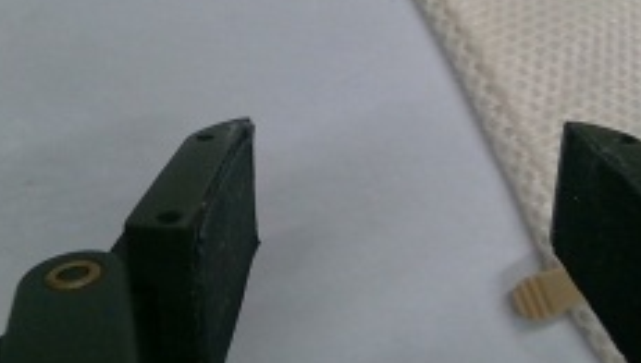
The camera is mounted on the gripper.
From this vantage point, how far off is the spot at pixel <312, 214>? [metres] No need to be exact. 0.15 metres
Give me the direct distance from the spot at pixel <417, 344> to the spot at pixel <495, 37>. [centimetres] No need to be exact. 10 centimetres
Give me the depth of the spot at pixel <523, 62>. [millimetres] 186 millimetres
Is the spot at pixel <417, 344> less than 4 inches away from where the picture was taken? no
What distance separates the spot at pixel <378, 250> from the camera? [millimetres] 152 millimetres
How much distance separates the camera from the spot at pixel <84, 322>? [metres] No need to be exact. 0.06 metres
